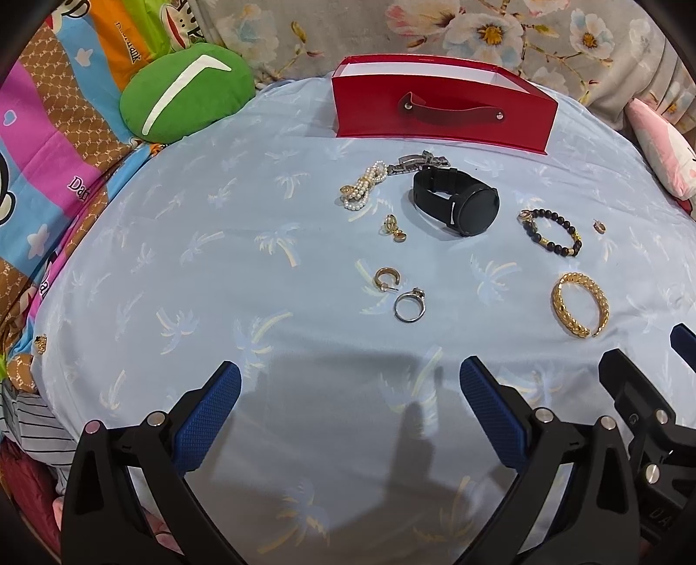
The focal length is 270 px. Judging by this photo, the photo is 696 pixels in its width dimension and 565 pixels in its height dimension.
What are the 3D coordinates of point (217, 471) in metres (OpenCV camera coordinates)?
(-0.080, 0.117, 0.119)

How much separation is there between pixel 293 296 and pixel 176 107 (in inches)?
23.68

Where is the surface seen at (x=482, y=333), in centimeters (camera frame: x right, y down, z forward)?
(8.7, 3.3, 15.7)

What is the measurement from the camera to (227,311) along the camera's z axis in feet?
0.61

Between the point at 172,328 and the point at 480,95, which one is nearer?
the point at 172,328

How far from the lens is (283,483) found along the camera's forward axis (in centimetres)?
11.6

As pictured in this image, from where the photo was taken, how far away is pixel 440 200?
0.19 meters

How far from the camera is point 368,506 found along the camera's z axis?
0.345ft

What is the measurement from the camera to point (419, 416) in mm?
133

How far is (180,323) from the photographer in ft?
0.60

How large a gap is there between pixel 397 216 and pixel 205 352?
191 mm

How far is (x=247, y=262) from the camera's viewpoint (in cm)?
21.4

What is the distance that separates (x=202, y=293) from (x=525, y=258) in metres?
0.27

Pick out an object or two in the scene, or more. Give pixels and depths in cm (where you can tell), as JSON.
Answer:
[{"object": "gold hoop earring", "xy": [385, 278]}, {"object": "stone", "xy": [409, 304], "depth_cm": 17.6}]

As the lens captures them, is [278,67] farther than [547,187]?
Yes

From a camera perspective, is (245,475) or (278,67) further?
(278,67)

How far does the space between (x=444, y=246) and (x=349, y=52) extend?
62.9 centimetres

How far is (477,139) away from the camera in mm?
310
